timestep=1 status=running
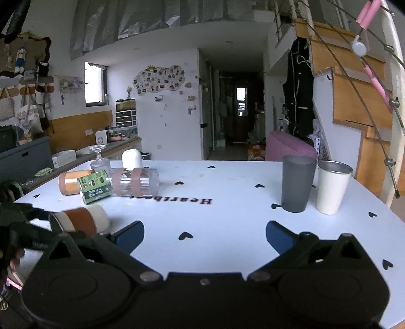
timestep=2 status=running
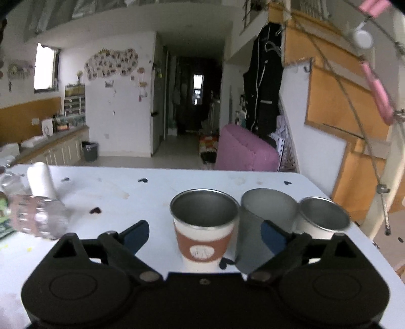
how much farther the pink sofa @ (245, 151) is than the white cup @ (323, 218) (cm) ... 64
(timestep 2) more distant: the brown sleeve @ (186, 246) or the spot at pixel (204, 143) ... spot at pixel (204, 143)
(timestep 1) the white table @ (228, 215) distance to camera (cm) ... 37
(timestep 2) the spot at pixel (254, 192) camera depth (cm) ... 24
